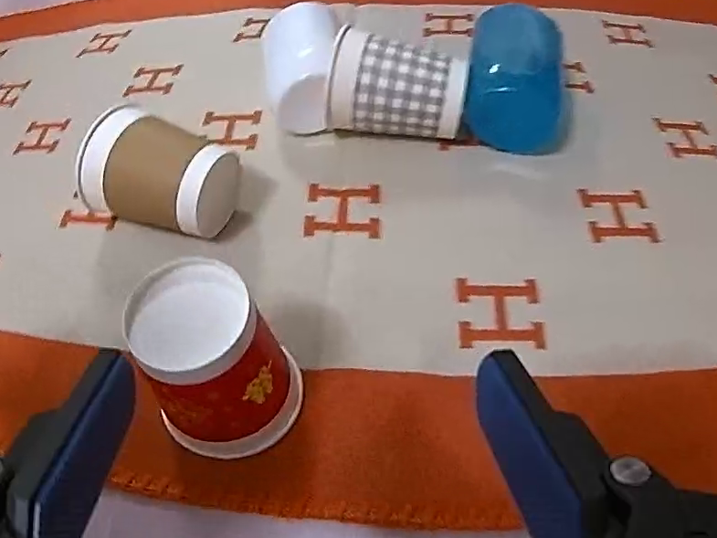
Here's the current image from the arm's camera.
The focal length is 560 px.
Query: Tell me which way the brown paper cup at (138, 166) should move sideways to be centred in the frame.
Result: right
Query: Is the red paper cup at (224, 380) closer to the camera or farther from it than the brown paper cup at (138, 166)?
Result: closer
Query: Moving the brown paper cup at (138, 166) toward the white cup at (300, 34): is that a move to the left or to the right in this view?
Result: right
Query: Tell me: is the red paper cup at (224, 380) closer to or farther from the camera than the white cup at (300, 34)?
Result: closer
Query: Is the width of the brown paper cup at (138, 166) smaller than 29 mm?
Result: no
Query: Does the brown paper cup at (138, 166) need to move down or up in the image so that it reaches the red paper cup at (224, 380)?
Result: down
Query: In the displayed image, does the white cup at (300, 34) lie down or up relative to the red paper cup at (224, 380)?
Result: up
